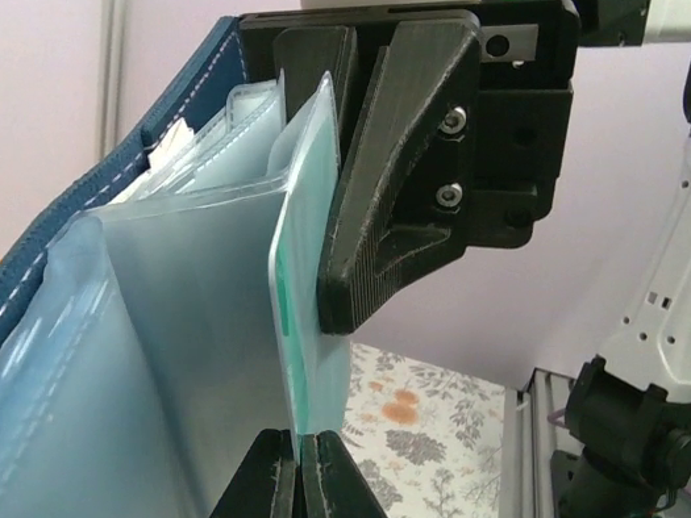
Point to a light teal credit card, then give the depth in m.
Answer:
(309,339), 0.099 m

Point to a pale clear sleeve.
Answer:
(165, 379)

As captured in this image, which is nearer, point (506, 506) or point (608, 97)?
point (506, 506)

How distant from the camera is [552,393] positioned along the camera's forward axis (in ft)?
2.493

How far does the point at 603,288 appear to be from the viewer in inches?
30.39

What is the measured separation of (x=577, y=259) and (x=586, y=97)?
20.4 centimetres

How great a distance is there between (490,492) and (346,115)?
49.3 cm

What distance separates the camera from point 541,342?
0.809m

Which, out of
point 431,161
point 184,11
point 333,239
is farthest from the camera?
point 184,11

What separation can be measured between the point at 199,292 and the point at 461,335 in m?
0.769

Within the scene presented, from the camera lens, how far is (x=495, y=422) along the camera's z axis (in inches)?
26.16

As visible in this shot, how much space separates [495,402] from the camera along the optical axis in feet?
2.330

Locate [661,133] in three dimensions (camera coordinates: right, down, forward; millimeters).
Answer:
(373, -150, 713)

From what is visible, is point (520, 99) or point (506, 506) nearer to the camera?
point (520, 99)

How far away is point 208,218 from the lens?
0.295ft

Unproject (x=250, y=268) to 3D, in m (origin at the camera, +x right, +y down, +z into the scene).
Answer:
(-0.016, 0.002, 0.092)

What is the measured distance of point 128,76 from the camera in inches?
34.79

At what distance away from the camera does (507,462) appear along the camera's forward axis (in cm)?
59.3

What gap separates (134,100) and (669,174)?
76.3 cm
